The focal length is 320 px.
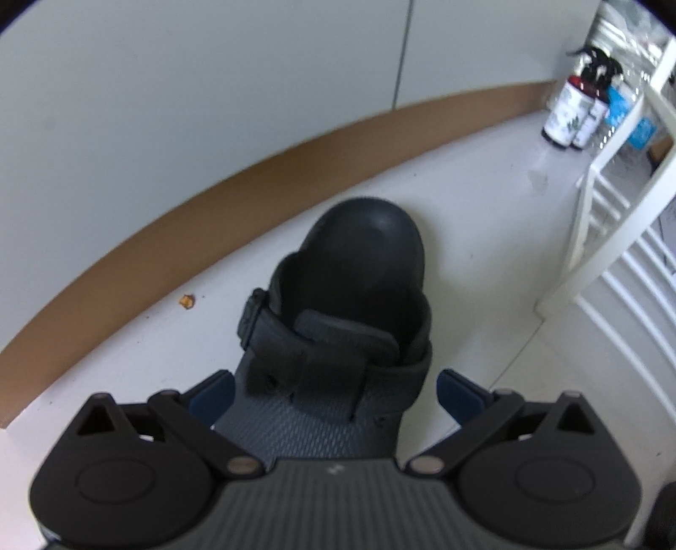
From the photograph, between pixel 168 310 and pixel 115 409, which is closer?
pixel 115 409

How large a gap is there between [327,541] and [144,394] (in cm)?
22.8

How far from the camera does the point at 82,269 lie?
0.471 feet

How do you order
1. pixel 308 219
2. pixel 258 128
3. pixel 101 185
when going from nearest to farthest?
pixel 101 185
pixel 258 128
pixel 308 219

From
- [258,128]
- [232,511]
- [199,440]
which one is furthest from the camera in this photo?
[258,128]

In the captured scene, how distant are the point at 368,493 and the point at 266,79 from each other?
182 mm

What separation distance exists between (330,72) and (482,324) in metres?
0.22

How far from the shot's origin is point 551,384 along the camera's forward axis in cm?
22.2

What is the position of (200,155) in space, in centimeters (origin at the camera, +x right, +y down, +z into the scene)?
(-7.6, -8.0, 15.0)

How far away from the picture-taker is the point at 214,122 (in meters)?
0.14

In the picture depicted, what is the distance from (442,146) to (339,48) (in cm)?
23.8

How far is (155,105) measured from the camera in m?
0.11

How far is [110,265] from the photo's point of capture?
0.17m

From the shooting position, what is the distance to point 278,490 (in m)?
0.05

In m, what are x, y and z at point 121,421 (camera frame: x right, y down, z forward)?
(-0.063, 0.036, 0.071)

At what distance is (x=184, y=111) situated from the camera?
0.398 ft

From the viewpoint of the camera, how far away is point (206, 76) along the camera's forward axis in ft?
0.37

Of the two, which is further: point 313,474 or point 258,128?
point 258,128

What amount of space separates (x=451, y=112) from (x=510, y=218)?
132 millimetres

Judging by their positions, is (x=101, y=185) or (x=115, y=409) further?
(x=101, y=185)

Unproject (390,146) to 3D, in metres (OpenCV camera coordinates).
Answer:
(0.052, -0.145, 0.270)

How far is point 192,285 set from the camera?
245 millimetres

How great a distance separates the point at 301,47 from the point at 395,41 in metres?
0.07
